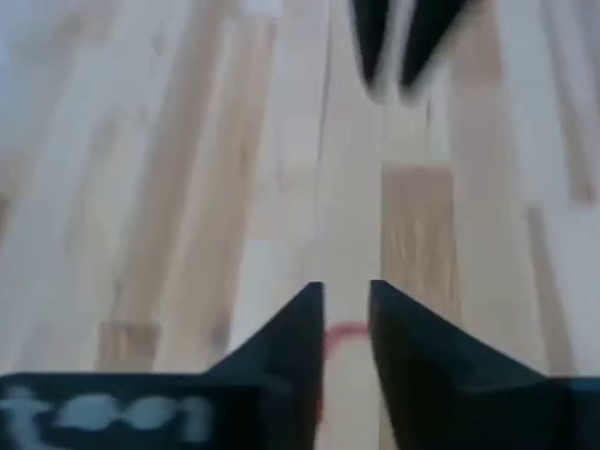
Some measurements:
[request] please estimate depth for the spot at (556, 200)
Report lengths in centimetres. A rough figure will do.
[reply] 25
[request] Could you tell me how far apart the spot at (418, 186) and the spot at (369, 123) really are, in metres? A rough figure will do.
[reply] 0.06
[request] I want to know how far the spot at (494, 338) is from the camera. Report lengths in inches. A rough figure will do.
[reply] 9
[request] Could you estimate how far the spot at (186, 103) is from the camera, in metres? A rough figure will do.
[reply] 0.32
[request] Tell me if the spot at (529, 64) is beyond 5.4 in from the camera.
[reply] yes
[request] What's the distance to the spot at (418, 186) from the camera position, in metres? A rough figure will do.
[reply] 0.27
